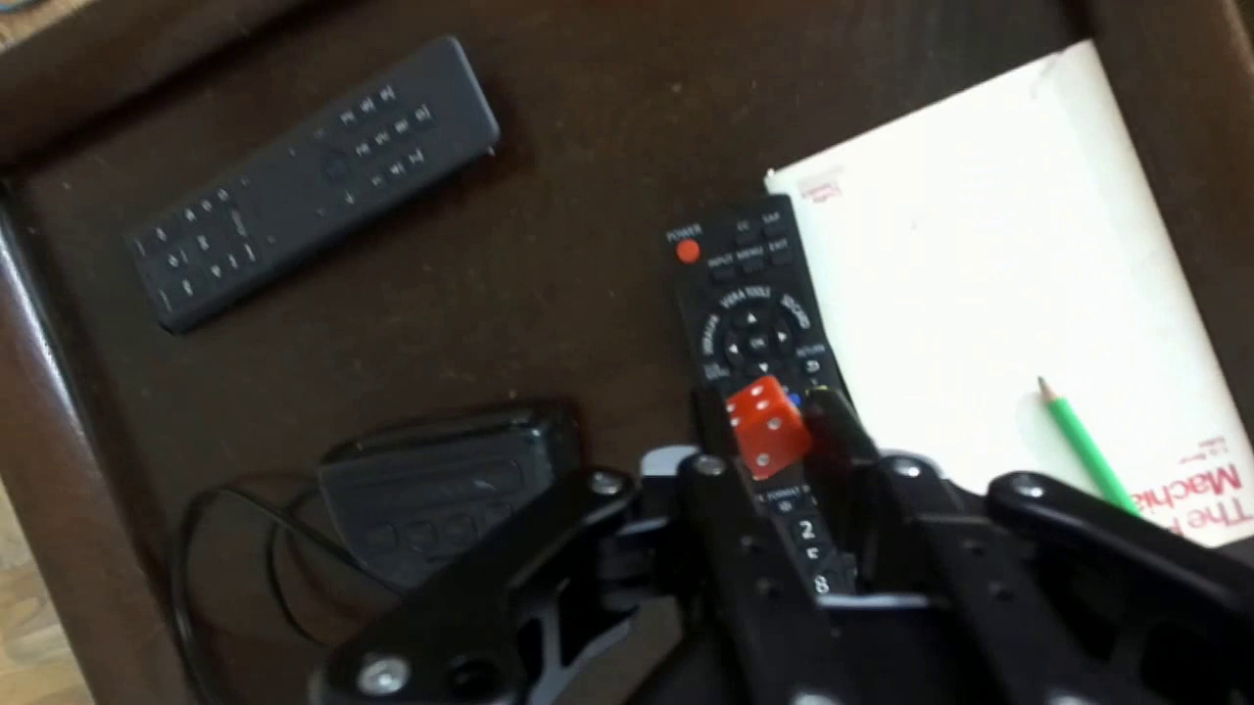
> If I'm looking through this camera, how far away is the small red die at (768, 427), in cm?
Depth: 16.2 cm.
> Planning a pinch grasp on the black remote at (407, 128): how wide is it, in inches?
My estimate is 1.9 in.
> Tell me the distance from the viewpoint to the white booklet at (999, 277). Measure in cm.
It's about 27.4 cm away.
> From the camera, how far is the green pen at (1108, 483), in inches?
10.5 in.
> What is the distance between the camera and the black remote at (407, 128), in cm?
Estimated at 28.4 cm.
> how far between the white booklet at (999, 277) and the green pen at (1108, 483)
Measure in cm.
Around 8.5 cm.
